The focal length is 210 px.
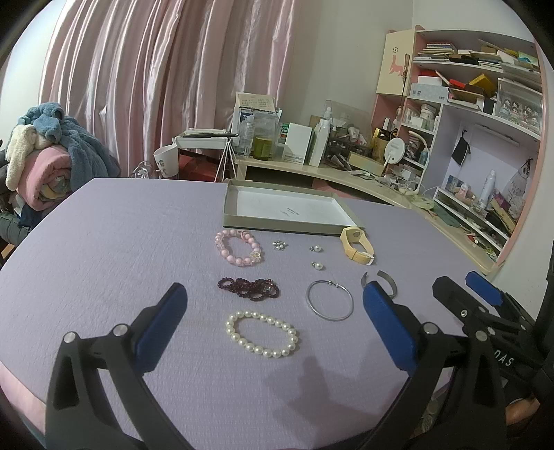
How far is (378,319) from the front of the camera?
0.088 meters

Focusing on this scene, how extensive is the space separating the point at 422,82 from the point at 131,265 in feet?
5.003

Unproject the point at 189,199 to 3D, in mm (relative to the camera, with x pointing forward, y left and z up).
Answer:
(451, 197, 61)

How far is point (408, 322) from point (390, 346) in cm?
1.4

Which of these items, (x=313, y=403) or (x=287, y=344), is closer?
(x=313, y=403)

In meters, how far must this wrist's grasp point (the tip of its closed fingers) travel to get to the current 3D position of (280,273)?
0.179

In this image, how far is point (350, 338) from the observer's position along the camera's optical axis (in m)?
0.223

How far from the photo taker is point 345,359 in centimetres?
19.7

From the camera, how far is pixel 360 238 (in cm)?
40.4

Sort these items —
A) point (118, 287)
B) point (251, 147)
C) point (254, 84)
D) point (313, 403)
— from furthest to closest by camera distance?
point (254, 84)
point (251, 147)
point (118, 287)
point (313, 403)

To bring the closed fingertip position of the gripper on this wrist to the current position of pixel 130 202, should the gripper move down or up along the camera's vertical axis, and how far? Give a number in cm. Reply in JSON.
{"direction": "up", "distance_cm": 8.9}

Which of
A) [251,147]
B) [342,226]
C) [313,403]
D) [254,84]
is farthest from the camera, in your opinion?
[254,84]

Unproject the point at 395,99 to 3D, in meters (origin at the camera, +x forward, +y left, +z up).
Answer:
(1.063, -0.789, 0.841)

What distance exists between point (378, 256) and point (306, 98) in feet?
3.602

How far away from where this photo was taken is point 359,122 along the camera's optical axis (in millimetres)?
1207

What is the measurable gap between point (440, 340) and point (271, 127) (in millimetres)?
969

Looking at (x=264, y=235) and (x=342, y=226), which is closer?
(x=264, y=235)

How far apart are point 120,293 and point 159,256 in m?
0.088

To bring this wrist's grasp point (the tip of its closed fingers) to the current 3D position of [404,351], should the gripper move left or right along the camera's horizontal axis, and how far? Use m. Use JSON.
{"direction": "right", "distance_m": 0.050}

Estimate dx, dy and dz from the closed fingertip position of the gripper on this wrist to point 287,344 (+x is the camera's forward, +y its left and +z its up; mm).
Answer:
(76, -13, -94)

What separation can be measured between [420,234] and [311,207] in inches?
13.98

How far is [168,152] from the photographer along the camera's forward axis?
0.652m

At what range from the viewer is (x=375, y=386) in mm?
165

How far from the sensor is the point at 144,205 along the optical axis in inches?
15.55

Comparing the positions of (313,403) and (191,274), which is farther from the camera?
(191,274)

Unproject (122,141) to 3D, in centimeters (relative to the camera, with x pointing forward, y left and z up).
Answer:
(89.2, 86.4, 47.7)

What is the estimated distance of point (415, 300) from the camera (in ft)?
0.965
